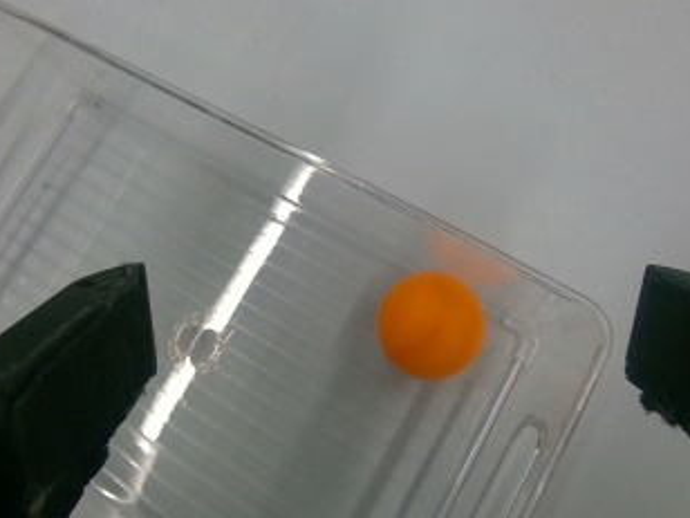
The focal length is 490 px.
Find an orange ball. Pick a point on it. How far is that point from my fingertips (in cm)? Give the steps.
Where the fingertips would meet: at (388, 281), depth ≈ 11.4 cm
Orange ball: at (431, 326), depth ≈ 17.3 cm
Ahead = object depth - fingertip depth = 17.3 - 11.4 = 5.9 cm
Right of the fingertips ≈ 2.0 cm
Down from the fingertips ≈ 2.0 cm
Total distance = √(ahead² + right² + down²) = √(5.9² + 2.0² + 2.0²) = 6.5 cm
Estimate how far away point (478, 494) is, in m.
0.197
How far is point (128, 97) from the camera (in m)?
0.258
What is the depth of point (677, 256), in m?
0.205
